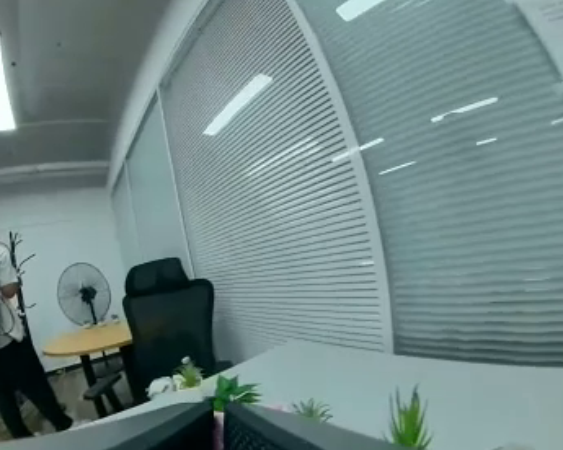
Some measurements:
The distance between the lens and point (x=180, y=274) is 1109 mm.
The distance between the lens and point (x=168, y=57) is 1366 mm.
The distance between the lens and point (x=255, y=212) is 999 mm.
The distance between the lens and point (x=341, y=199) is 741 mm.
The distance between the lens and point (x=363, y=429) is 304 mm.
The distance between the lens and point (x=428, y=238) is 587 mm.
